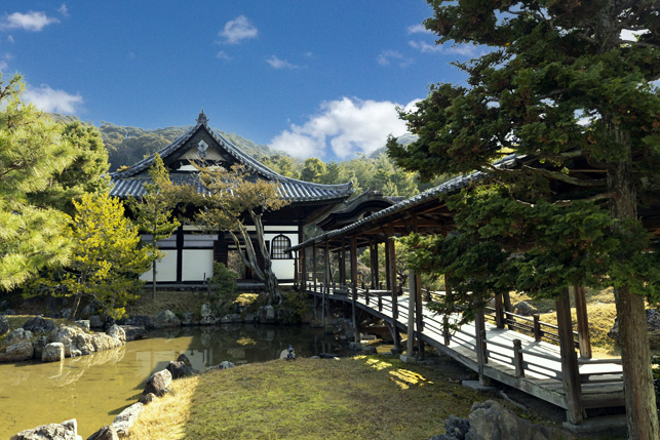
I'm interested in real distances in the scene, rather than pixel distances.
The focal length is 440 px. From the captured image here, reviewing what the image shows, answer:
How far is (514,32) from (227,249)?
57.1 ft

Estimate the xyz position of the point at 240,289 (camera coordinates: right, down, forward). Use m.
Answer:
(-4.24, 3.28, 20.03)

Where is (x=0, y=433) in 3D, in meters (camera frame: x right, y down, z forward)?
(-5.40, 3.50, 6.64)

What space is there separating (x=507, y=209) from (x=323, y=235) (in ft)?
37.6

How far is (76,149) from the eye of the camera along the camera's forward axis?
7.98 meters

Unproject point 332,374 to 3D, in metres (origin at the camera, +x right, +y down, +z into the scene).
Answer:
(0.01, 3.14, 8.86)

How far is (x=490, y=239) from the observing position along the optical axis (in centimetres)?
505

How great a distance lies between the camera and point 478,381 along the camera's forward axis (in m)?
7.83

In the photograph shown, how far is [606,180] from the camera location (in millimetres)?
4916

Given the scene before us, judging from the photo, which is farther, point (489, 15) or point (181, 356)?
point (181, 356)

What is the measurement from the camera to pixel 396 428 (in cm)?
592

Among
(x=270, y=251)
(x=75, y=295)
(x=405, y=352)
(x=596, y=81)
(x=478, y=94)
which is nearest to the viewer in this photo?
(x=596, y=81)

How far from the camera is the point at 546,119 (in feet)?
13.5

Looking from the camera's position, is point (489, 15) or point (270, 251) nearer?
point (489, 15)

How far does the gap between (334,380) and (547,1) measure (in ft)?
22.6

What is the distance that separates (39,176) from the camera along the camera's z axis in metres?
7.20

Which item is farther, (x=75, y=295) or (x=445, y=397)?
(x=75, y=295)

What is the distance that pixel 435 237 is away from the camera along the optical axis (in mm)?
5420

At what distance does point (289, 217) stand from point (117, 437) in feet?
54.0

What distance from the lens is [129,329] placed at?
15.2m

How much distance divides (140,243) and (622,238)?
1850cm

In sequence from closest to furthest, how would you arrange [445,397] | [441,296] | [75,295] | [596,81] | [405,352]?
[596,81]
[441,296]
[445,397]
[405,352]
[75,295]

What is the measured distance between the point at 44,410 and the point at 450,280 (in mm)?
7699
